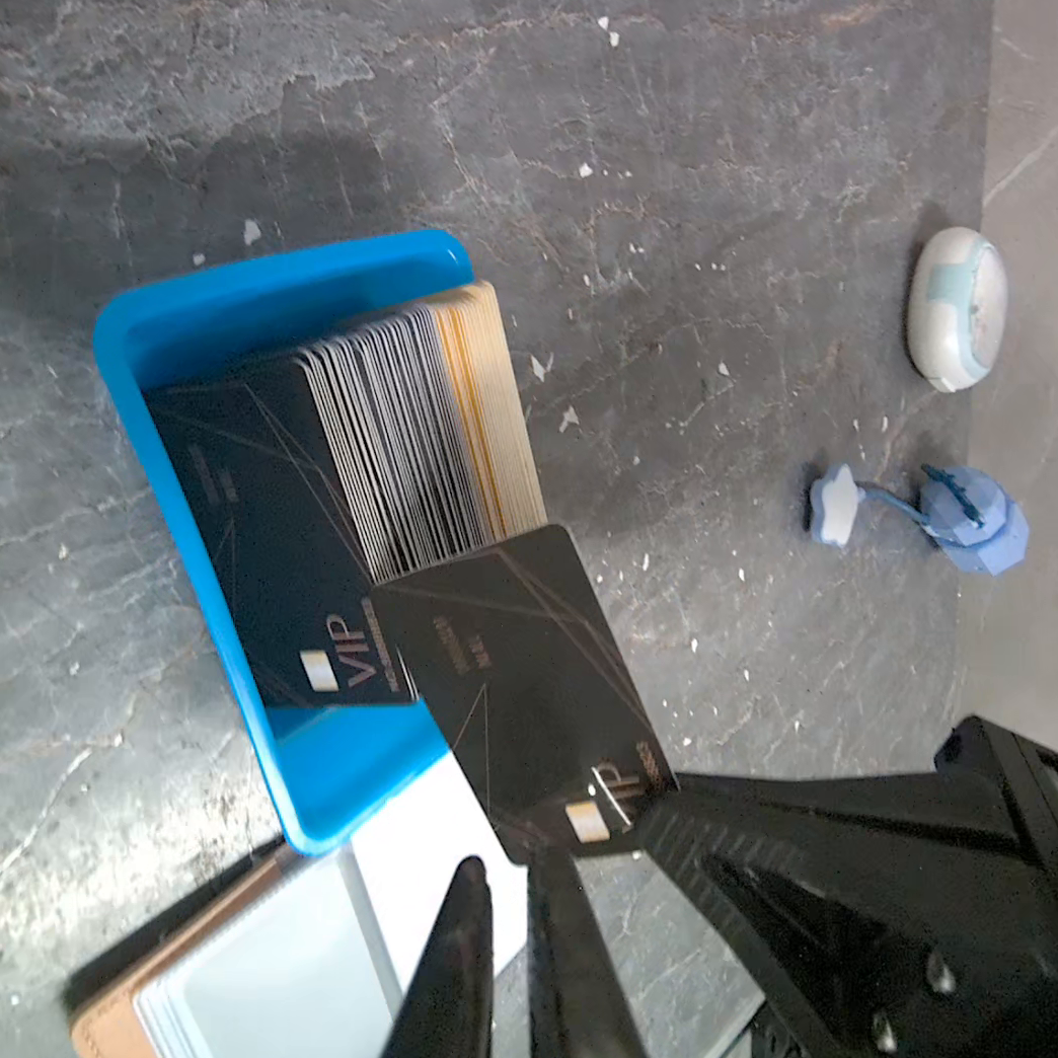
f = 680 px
From where the picture was taken, the dark card near <500, 628> is about 15.7cm away.
To grasp the dark card near <500, 628>, the gripper must open about 4.8cm.
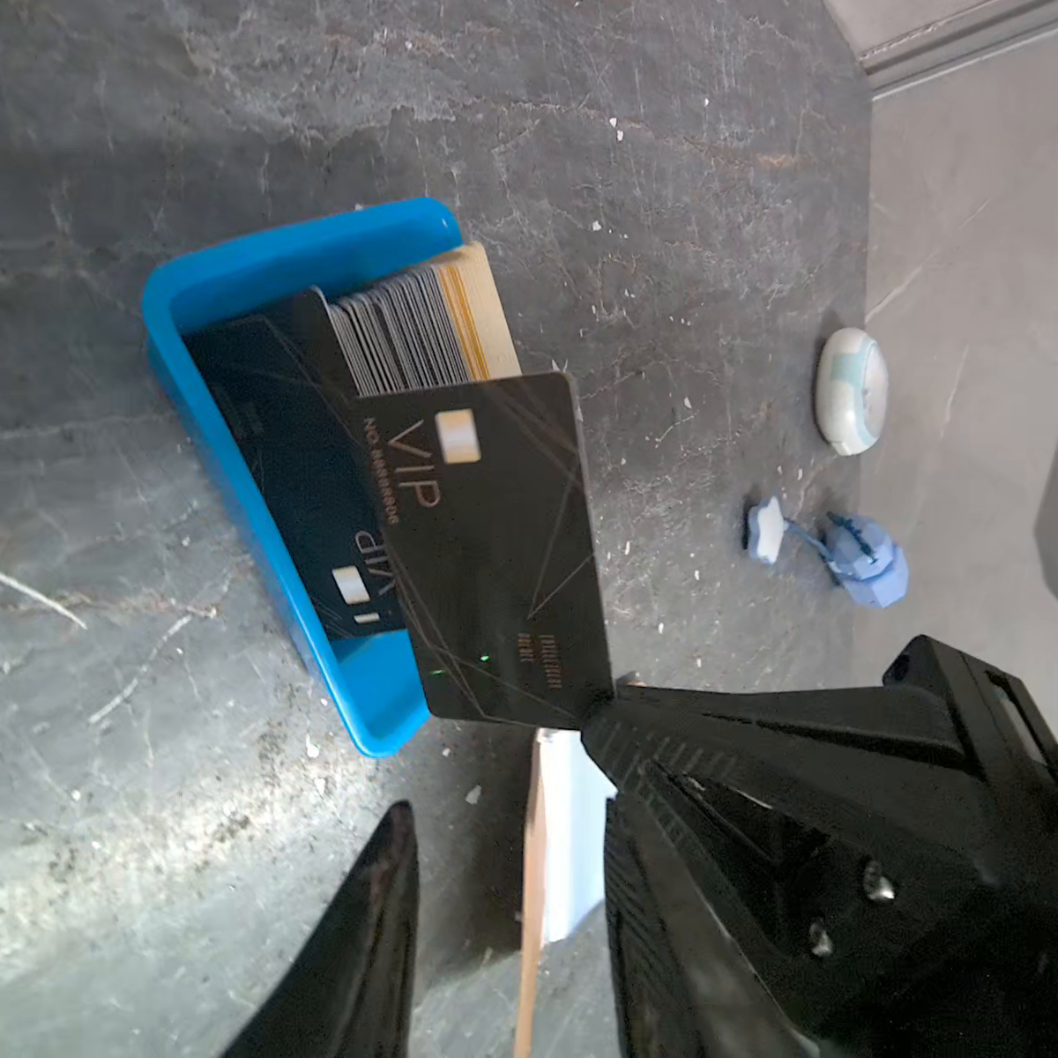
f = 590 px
From where the picture was taken, the dark card near <474, 460> is about 13.0cm away.
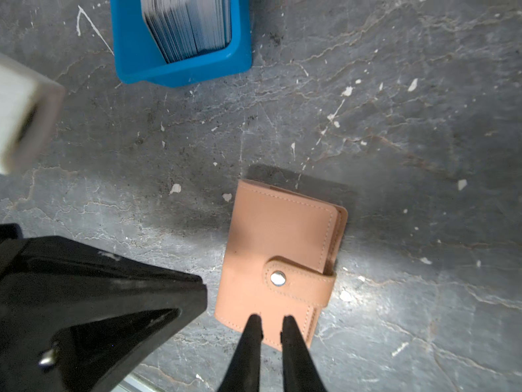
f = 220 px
From where the picture was taken, the blue tray near <141, 63> is about 16.2cm away.
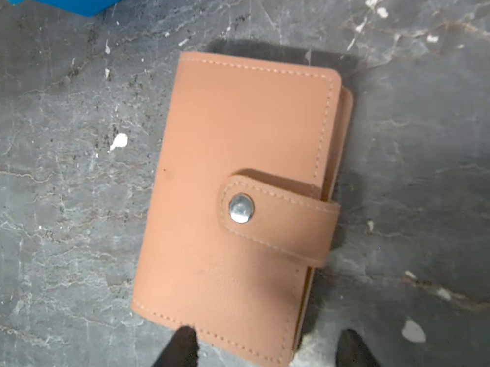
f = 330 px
From where the picture was taken, the stitched strap near <292, 225> is about 11.6cm away.
